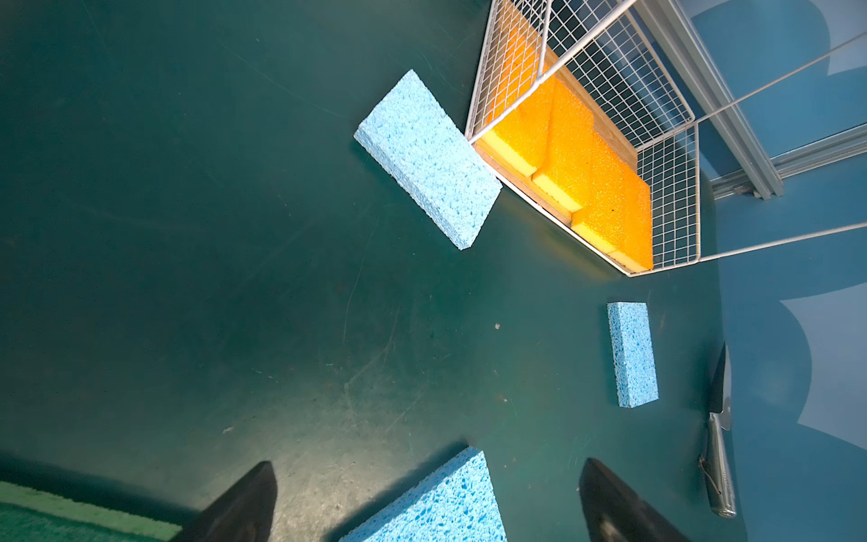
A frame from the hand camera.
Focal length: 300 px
> How much length does the light blue sponge near column 407, row 132 have, in cm? Number only.
11.5
> Say which is more distant from the camera: the metal knife or the light blue sponge near column 407, row 132.
metal knife
> What distance separates the wooden plank near column 522, row 183 from the camera, in cm? Number only.
29.1
